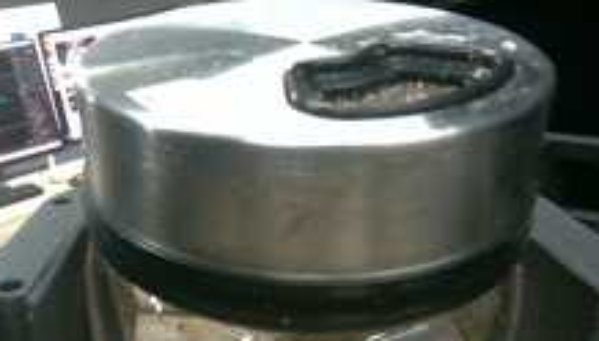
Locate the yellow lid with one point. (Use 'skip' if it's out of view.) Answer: skip
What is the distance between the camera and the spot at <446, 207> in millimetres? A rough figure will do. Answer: 62
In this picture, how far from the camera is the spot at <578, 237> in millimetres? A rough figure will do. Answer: 86
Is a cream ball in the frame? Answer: no
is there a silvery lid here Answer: yes
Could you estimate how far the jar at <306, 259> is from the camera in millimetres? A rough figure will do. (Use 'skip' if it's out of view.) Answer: 60
